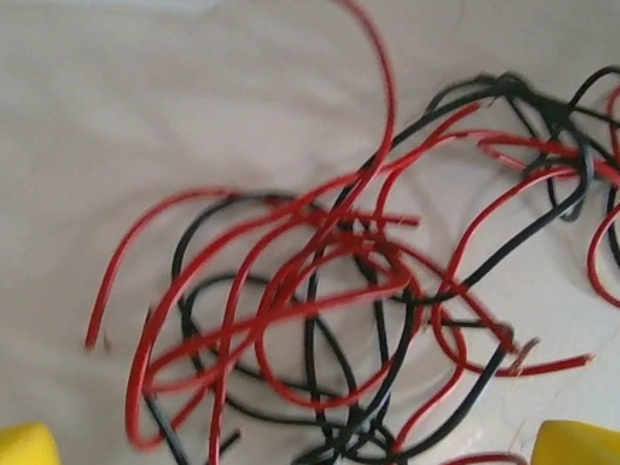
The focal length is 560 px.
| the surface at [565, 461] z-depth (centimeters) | 8.5 |
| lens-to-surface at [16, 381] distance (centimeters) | 17.1 |
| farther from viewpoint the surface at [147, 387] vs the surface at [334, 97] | surface at [334, 97] |
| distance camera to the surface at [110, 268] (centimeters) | 18.6 |
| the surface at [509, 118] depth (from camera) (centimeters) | 26.2 |
